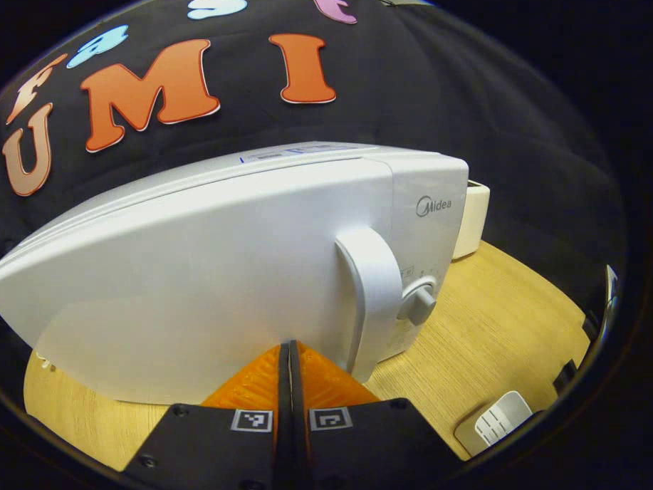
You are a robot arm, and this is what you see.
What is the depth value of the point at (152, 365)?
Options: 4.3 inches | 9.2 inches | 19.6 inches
4.3 inches
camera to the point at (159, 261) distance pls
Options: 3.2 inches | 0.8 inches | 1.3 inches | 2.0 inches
3.2 inches
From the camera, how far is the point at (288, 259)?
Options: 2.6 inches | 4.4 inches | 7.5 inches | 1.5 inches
4.4 inches
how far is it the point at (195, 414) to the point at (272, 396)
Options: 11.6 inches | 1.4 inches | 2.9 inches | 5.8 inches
1.4 inches
